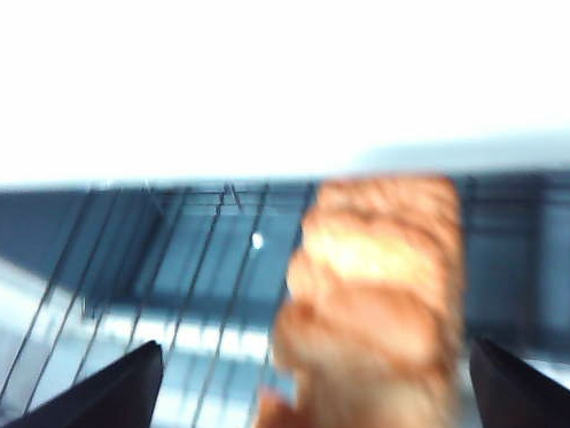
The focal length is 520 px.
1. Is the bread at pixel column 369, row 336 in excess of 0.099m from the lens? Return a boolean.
true
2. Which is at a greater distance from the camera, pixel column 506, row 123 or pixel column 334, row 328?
pixel column 334, row 328
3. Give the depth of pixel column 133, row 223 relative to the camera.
approximately 0.326m
